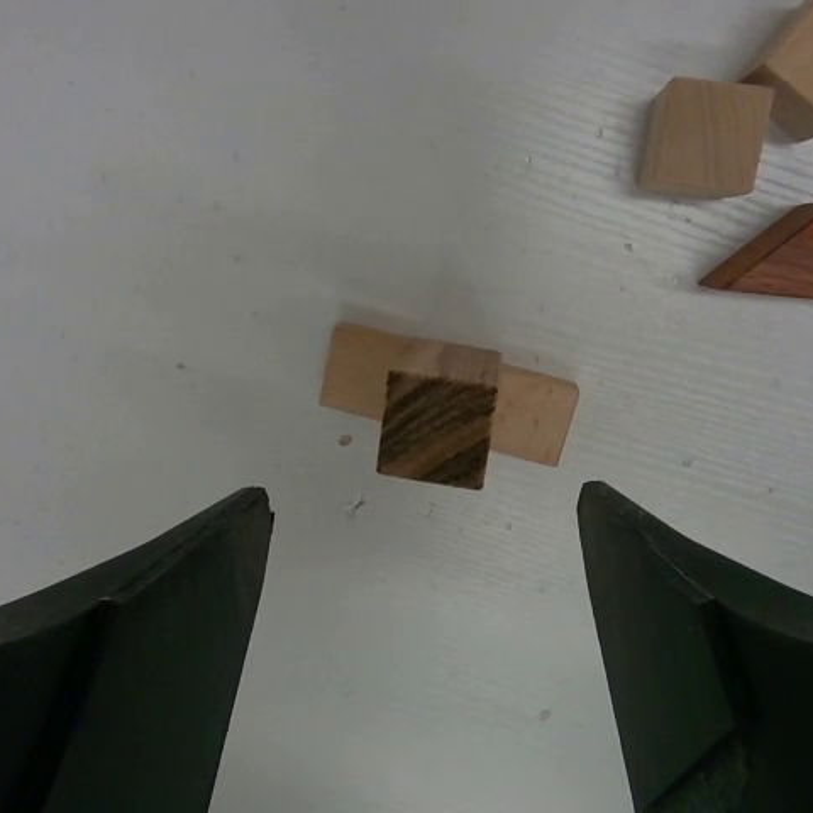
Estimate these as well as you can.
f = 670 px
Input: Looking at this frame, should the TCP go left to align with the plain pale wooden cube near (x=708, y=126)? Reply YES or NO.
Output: NO.
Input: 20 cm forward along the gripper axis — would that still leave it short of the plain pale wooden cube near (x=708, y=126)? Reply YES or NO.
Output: NO.
